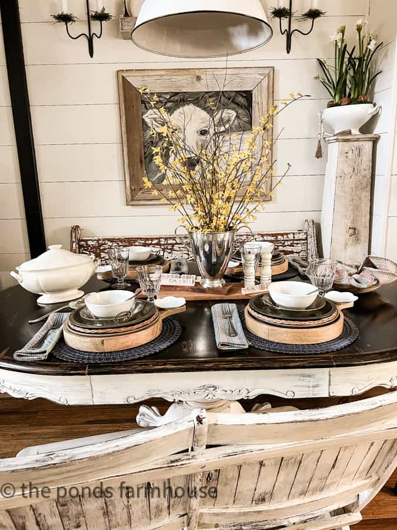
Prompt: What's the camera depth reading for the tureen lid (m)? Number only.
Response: 2.38

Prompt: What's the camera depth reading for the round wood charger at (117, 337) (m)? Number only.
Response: 1.94

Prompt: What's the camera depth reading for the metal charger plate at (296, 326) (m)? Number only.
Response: 1.96

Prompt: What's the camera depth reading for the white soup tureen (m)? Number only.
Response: 2.34

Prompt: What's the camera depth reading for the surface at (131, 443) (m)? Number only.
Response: 1.36

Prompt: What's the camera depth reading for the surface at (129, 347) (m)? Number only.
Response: 1.95

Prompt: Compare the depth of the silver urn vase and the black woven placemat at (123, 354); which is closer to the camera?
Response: black woven placemat

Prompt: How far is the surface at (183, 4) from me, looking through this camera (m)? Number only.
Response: 1.96

